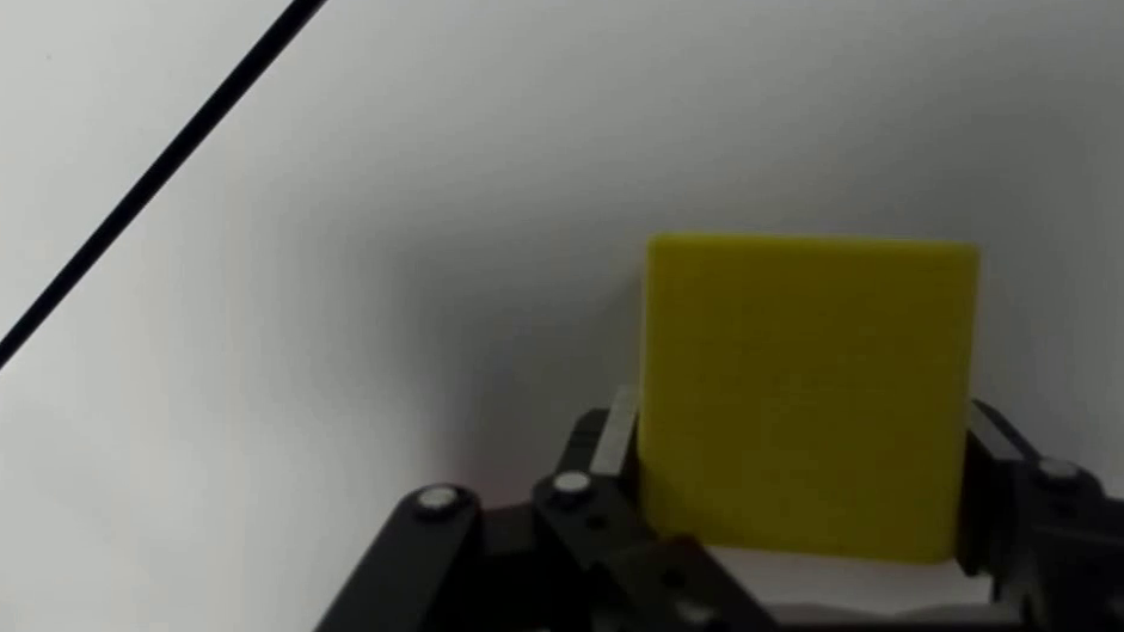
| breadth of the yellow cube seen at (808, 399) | 5.4 cm. |
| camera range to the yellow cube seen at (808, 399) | 13.6 cm. |
